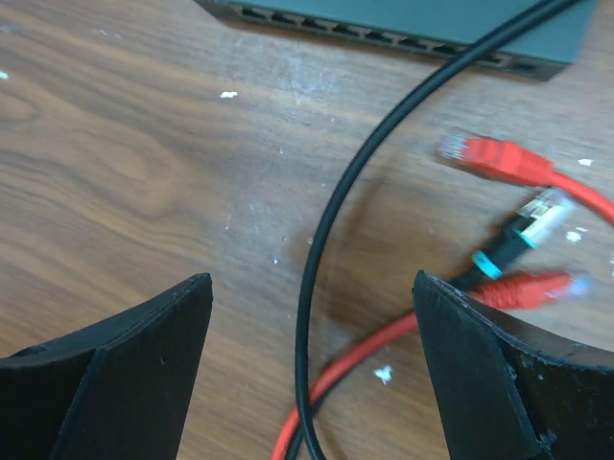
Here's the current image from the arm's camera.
What is the distance that the fingertips are from the teal-ringed plug seen at x=508, y=240? Answer in a sentence.
Answer: The gap is 0.083 metres.
